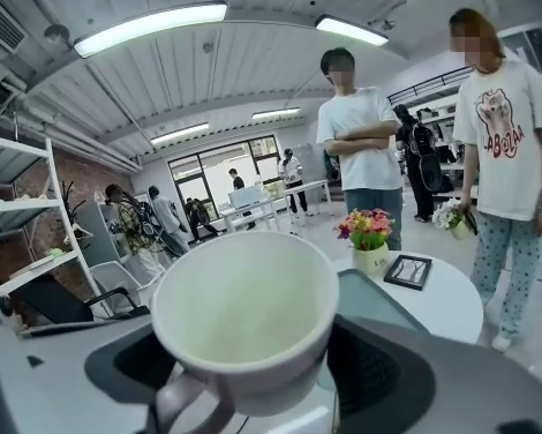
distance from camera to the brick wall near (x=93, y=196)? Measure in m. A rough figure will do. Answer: 1.62 m, roughly.
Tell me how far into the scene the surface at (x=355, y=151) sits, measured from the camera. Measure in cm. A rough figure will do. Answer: It's 92 cm away.
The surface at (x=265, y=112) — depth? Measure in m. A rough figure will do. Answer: Somewhere near 3.57 m.
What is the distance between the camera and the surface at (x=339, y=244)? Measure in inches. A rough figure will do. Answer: 91 in, roughly.
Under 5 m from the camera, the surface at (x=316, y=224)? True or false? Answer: True
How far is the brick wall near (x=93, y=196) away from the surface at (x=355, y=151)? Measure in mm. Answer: Just about 2879 mm.
